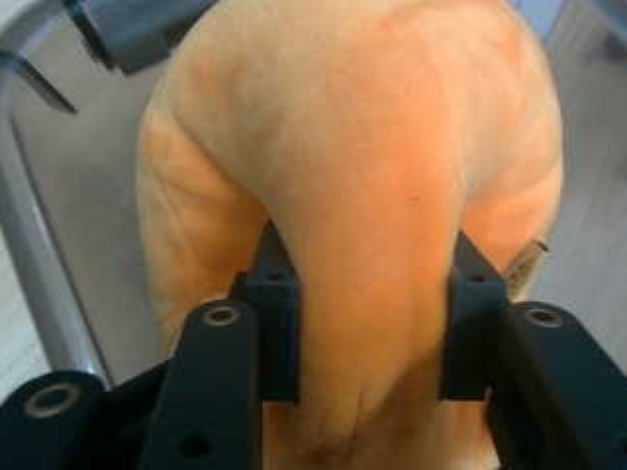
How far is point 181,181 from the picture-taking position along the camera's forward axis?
0.104 metres

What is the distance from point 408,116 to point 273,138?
0.087 ft

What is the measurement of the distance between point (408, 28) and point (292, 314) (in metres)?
0.060

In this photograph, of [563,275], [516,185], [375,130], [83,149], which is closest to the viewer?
[375,130]

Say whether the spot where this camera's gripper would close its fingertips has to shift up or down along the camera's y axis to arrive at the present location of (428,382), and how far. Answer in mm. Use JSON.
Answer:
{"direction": "down", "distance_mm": 21}

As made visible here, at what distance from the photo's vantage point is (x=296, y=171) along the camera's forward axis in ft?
0.268

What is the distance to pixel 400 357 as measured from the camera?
0.261 feet

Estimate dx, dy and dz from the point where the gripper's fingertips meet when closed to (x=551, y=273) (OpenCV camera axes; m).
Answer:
(0.114, 0.012, 0.107)

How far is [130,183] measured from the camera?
0.238 metres

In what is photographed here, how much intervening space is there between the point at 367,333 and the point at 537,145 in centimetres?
6.5

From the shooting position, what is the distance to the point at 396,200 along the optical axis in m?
0.078

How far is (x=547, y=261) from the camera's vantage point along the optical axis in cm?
22.2

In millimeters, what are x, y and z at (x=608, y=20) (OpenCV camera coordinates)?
(186, -135, 264)

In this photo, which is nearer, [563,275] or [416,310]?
[416,310]

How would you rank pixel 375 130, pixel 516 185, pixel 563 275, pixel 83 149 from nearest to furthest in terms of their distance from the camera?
pixel 375 130, pixel 516 185, pixel 563 275, pixel 83 149

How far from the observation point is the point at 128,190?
237 mm

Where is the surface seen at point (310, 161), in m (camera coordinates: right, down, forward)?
(-0.001, -0.014, 0.080)

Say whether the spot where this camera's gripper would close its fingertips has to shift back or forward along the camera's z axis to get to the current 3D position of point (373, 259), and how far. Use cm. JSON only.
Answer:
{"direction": "back", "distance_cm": 3.5}

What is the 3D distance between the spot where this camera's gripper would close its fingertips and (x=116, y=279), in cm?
15.8

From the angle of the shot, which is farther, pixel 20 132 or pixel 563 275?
pixel 20 132

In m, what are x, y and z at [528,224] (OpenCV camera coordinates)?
(0.059, -0.003, 0.115)

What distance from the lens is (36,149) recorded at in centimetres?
24.5

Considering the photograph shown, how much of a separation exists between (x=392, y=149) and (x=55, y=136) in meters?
0.241

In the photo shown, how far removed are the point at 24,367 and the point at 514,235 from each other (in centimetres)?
22.8

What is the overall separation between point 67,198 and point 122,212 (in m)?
0.033

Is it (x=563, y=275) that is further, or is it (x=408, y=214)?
(x=563, y=275)

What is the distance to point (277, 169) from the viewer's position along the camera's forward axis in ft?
0.278
